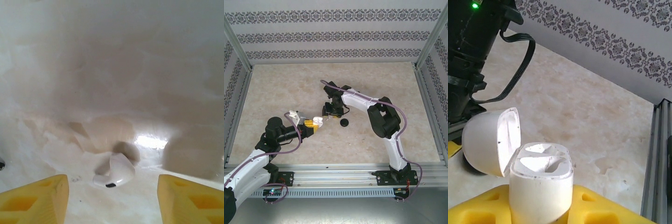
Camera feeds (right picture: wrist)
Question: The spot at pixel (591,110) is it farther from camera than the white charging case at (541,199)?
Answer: yes

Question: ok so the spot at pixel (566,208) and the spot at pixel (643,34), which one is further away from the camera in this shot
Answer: The spot at pixel (643,34) is more distant.

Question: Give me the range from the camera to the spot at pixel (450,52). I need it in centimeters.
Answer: The spot at pixel (450,52) sits about 18.2 cm away.

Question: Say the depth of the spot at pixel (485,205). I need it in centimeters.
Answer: Looks like 7.1 cm.

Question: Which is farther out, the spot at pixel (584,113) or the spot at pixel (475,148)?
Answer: The spot at pixel (584,113) is the farther one.

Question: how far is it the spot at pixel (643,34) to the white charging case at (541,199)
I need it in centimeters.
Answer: Roughly 72.0 cm in a straight line.

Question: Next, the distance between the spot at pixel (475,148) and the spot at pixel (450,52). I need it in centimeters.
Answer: Best guess: 13.7 cm.

